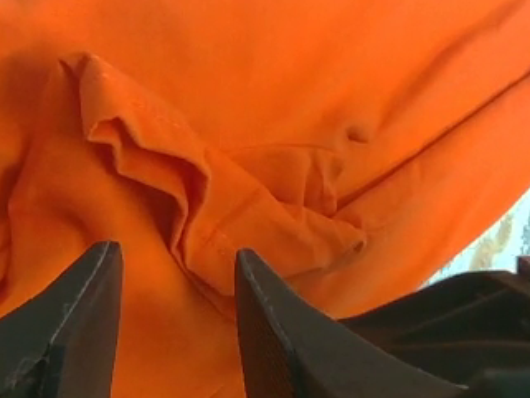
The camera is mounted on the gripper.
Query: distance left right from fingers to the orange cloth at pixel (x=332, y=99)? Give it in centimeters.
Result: 7.0 cm to the right to line up with the orange cloth at pixel (x=332, y=99).
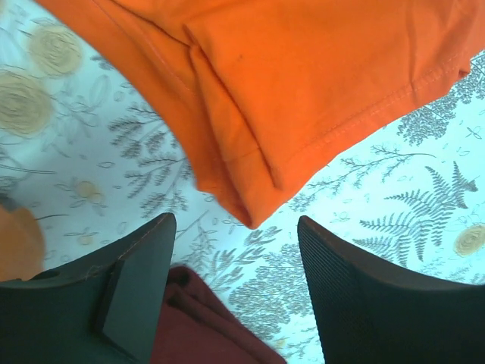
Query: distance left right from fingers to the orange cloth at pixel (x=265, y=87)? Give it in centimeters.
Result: 1.8 cm to the right to line up with the orange cloth at pixel (x=265, y=87).
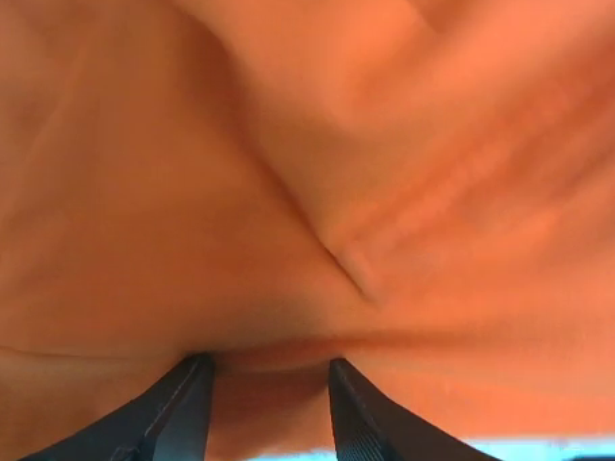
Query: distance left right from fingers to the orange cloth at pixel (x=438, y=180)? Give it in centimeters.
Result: 4.1 cm to the right to line up with the orange cloth at pixel (x=438, y=180).
